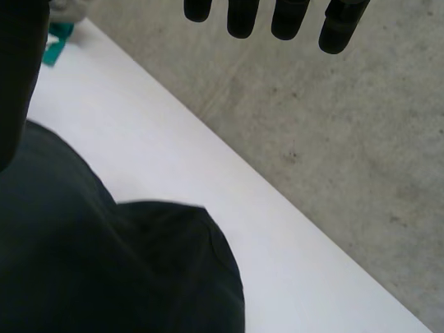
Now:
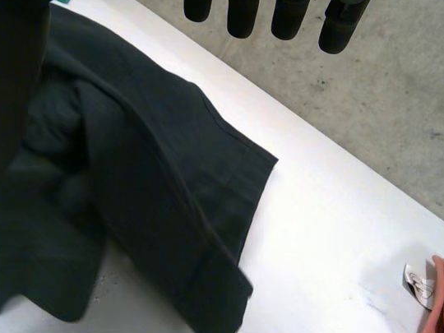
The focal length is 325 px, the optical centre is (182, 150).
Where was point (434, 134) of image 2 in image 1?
[393, 218]
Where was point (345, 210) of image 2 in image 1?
[300, 303]
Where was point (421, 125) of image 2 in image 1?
[381, 208]
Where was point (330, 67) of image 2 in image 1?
[301, 141]
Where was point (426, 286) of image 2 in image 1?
out of view
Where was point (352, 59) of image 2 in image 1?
[322, 138]
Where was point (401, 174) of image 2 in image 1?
[362, 252]
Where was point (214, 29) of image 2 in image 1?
[196, 90]
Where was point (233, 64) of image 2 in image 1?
[211, 126]
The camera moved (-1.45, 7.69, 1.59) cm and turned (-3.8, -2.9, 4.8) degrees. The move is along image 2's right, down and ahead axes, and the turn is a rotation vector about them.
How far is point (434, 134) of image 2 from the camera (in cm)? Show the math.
In image 1: (393, 218)
Lens distortion: small
With the camera's turn undone = (393, 218) rotated by (3.8, 2.9, -4.8) degrees = (419, 179)
Disparity in y = 179 - 134 = 45 px
Pixels from centre = 179 - 150 = 29 px
Depth = (focal length × move down - pixels from centre × move ahead) / disparity = (325 × 7.69 - 29 × 1.59) / 45 = (2499.25 - 46.11) / 45 = 2453.14 / 45 = 54.5 cm
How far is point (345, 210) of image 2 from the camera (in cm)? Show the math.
In image 1: (300, 303)
Lens distortion: small
With the camera's turn undone = (300, 303) rotated by (3.8, 2.9, -4.8) degrees = (327, 269)
Disparity in y = 269 - 210 = 59 px
Pixels from centre = 269 - 150 = 119 px
Depth = (focal length × move down - pixels from centre × move ahead) / disparity = (325 × 7.69 - 119 × 1.59) / 59 = (2499.25 - 189.21) / 59 = 2310.04 / 59 = 39.2 cm
